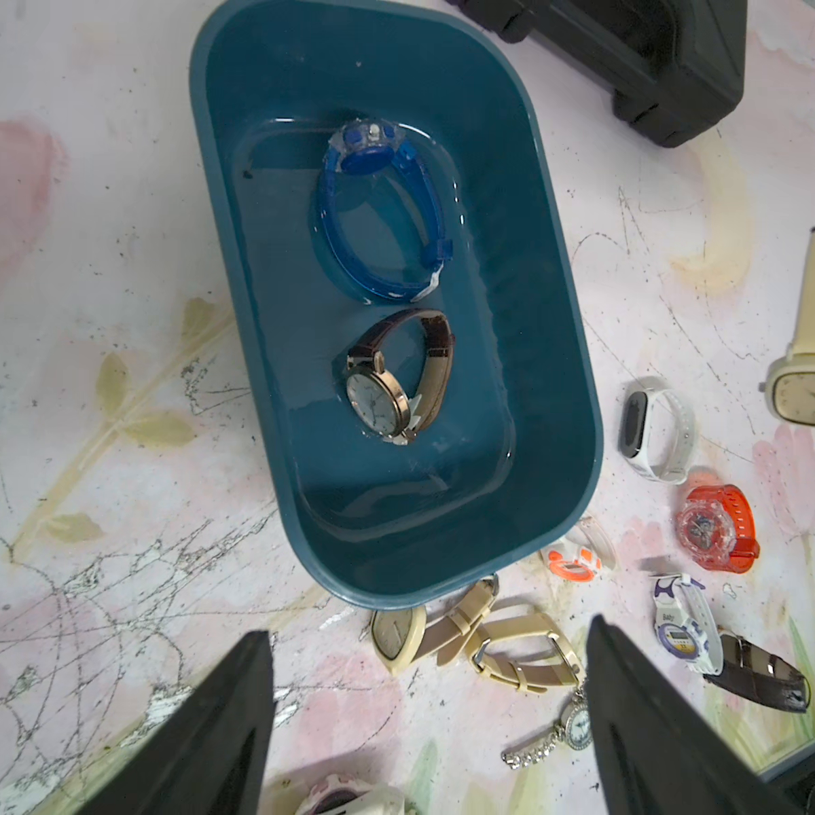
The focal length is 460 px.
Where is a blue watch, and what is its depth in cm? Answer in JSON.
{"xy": [367, 145], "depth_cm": 22.8}
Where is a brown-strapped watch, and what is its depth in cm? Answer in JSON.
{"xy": [398, 417], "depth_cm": 22.3}
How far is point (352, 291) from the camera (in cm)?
25.3
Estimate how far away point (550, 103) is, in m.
0.333
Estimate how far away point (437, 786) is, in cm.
25.1
